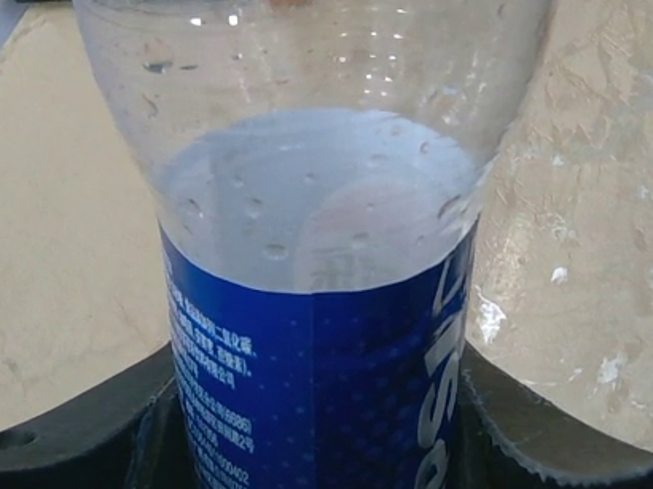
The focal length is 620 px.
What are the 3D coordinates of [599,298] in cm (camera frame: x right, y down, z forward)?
(15.2, 3.0, 33.8)

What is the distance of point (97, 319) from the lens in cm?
45.7

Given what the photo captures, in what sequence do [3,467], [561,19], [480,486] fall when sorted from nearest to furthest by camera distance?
[3,467] < [480,486] < [561,19]

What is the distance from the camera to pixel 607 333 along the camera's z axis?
0.329 meters

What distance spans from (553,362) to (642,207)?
4.17 inches

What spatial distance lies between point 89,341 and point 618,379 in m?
0.346

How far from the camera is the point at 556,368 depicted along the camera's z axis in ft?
1.084

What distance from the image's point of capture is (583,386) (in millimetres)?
322

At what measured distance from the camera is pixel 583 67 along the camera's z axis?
1.319ft

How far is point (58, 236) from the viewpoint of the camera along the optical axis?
0.508 metres

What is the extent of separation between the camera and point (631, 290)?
1.092 feet

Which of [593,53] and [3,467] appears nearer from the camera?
[3,467]

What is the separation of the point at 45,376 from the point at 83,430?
0.414 meters

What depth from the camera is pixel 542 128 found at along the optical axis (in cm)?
39.4

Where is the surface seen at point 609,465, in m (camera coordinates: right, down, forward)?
(0.029, 0.023, 0.063)

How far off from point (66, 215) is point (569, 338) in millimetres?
396

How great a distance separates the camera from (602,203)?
0.359m

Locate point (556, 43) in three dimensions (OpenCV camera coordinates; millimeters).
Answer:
(160, -140, 417)

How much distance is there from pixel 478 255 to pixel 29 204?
1.253ft

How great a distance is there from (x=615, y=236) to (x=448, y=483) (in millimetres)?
295

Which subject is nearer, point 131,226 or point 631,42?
point 631,42

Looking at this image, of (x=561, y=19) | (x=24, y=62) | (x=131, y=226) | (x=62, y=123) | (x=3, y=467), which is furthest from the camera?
(x=24, y=62)

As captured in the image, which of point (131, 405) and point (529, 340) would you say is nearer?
point (131, 405)
